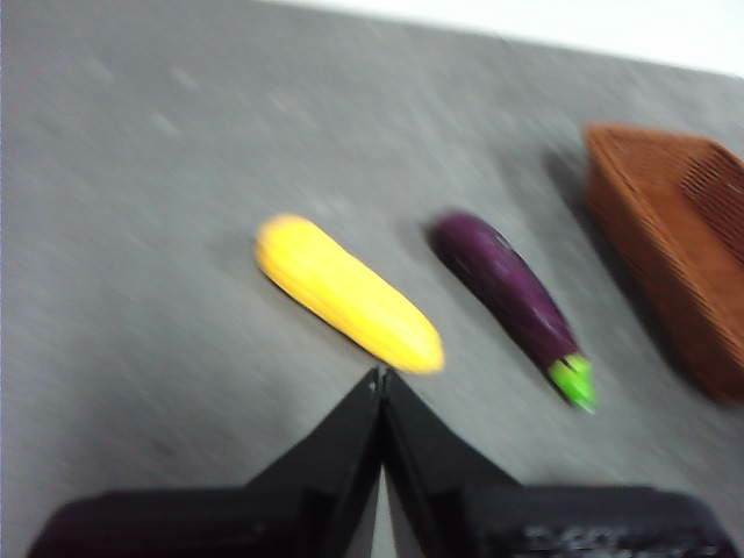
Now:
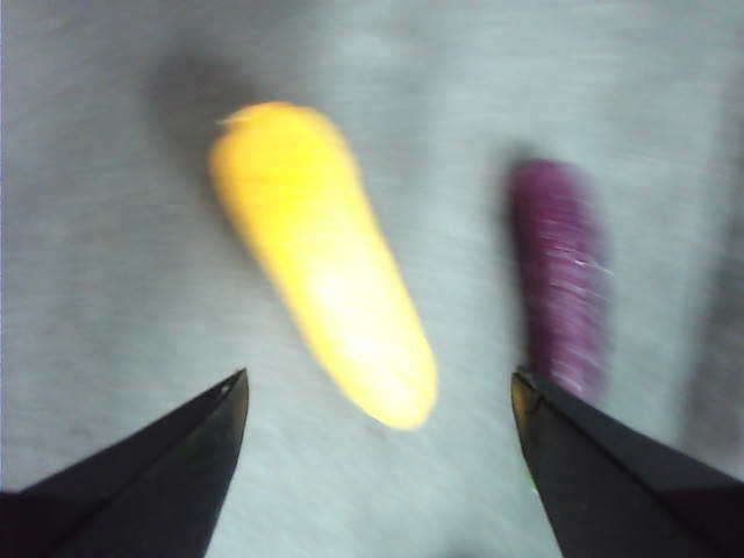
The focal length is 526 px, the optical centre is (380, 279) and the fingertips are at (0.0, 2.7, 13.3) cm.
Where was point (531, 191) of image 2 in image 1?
[454, 223]
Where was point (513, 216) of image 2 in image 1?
[446, 246]
